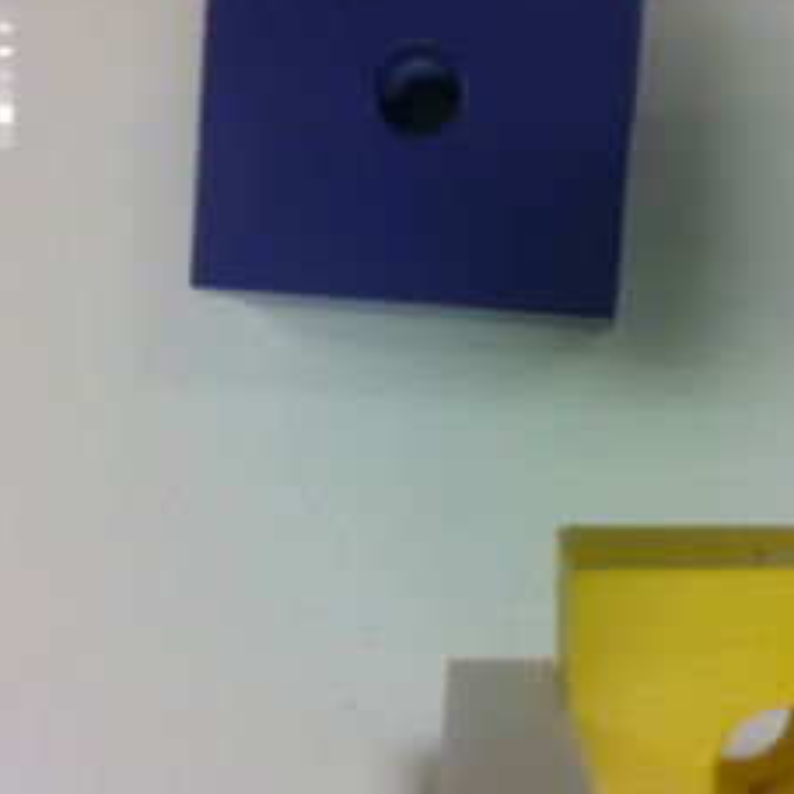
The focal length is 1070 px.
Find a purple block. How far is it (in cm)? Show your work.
Position in the image: (417, 141)
Opposite edges: (204, 123), (626, 151)
Size in pixels = sqrt((626 - 204)^2 + (151 - 123)^2) = 423 px
True size: about 7.8 cm
Depth = focal length * true size / size in pixels = 1070 * 7.8 / 423 = 19.7 cm
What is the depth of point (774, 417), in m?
0.230
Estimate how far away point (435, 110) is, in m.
0.207
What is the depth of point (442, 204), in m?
0.200
